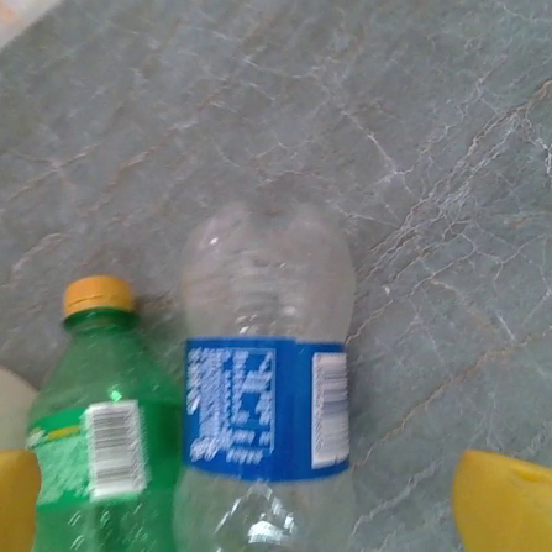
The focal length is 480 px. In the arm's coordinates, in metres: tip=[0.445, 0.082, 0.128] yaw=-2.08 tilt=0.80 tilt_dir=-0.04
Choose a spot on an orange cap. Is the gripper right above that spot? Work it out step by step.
Orange cap: at (94, 290)
Spot straight below the gripper: (329, 450)
Error right in the image ≈ -0.103 m
Error up in the image ≈ 0.063 m
Image right, in the arm's axes = (cos(yaw), sin(yaw)) = (cos(-2.08), sin(-2.08)) = (-0.487, -0.873)
Image up, in the arm's axes = (-sin(yaw), cos(yaw)) = (0.873, -0.487)
Move = error right × image right + error up × image up = -0.103 × (-0.487, -0.873) + 0.063 × (0.873, -0.487) = (0.105, 0.059) m
Target = tip + move = (0.445, 0.082) + (0.105, 0.059) = (0.550, 0.141) m
Distance to move = √(0.105² + 0.059²) = 0.120 m
Lined up (within 0.02 m)? 0.120 ≥ 0.02, so no
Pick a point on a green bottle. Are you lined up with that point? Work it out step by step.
Green bottle: at (105, 414)
Spot straight below the gripper: (329, 450)
Error right in the image ≈ -0.077 m
Error up in the image ≈ 0.011 m
Image right, in the arm's axes = (cos(yaw), sin(yaw)) = (cos(-2.08), sin(-2.08)) = (-0.487, -0.873)
Image up, in the arm's axes = (-sin(yaw), cos(yaw)) = (0.873, -0.487)
Move = error right × image right + error up × image up = -0.077 × (-0.487, -0.873) + 0.011 × (0.873, -0.487) = (0.047, 0.062) m
Target = tip + move = (0.445, 0.082) + (0.047, 0.062) = (0.492, 0.144) m
Distance to move = √(0.047² + 0.062²) = 0.078 m
Lined up (within 0.02 m)? 0.078 ≥ 0.02, so no
